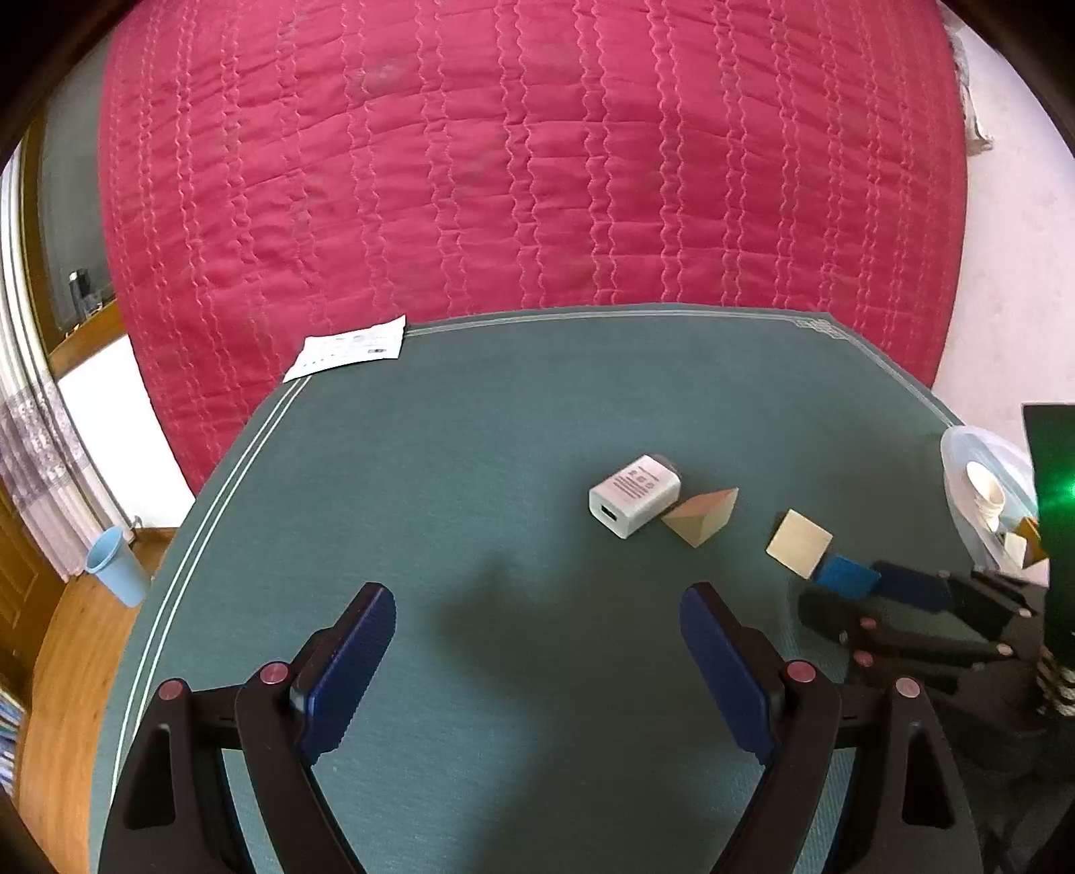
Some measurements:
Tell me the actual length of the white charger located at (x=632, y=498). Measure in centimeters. 5.1 centimeters.
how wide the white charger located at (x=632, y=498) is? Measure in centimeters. 3.2 centimeters.
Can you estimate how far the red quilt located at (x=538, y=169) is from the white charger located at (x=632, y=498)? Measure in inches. 17.6 inches.
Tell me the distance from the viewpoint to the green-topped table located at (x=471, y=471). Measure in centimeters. 26.7 centimeters.
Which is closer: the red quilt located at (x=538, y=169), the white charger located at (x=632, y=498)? The white charger.
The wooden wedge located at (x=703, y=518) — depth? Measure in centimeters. 19.5 centimeters.
